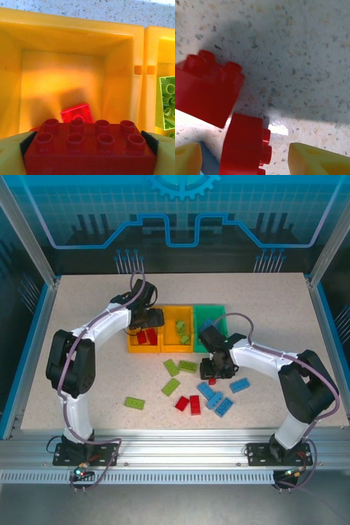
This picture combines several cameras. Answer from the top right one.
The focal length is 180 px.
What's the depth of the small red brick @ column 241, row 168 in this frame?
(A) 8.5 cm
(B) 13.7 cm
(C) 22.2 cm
A

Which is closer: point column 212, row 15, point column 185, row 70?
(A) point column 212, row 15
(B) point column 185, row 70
B

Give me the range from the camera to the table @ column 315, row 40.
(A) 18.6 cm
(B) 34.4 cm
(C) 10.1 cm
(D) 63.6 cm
C

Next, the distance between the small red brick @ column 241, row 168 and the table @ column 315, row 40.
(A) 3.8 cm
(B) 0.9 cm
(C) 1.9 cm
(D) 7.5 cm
D

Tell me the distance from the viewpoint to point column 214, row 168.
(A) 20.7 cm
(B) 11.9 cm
B

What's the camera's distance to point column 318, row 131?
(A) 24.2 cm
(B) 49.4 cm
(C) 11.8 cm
C

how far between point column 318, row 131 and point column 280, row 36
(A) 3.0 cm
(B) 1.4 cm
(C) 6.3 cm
C

